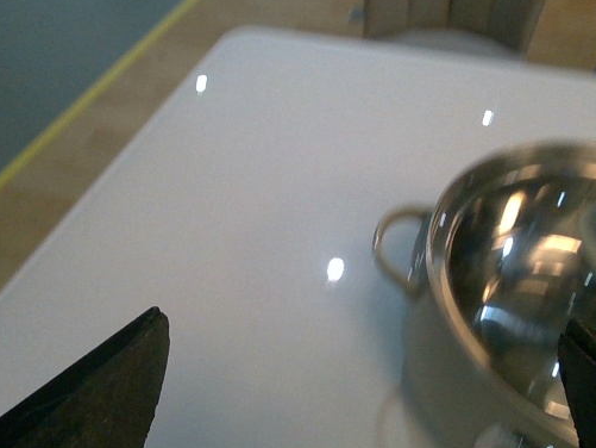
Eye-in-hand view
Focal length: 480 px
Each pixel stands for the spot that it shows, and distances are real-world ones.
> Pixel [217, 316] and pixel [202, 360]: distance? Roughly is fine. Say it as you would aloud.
forty-four millimetres
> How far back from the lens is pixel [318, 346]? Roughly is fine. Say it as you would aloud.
four hundred nineteen millimetres
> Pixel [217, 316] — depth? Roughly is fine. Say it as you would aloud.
four hundred forty-nine millimetres
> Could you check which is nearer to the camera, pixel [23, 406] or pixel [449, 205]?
pixel [23, 406]
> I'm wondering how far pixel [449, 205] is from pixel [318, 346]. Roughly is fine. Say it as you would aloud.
one hundred seventy-four millimetres
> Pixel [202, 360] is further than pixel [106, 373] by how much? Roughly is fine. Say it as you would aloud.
three hundred forty-three millimetres
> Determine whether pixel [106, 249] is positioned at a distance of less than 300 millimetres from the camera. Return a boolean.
false
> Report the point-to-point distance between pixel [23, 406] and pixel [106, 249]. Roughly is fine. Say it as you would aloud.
four hundred seventy-two millimetres
